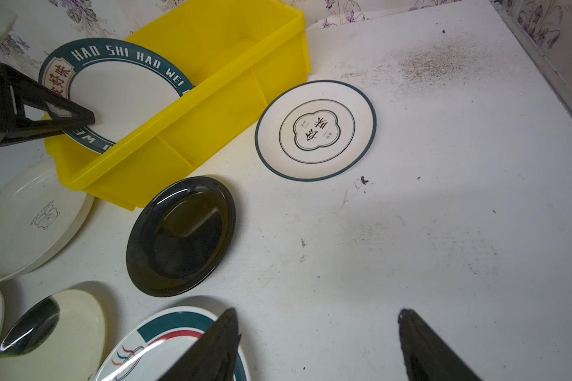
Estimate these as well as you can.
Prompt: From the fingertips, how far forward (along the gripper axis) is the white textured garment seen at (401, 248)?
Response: I can't tell, because I don't see any white textured garment.

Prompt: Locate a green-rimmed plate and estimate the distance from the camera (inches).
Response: (121, 86), 12.3in

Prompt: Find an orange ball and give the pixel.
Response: I can't see the orange ball here.

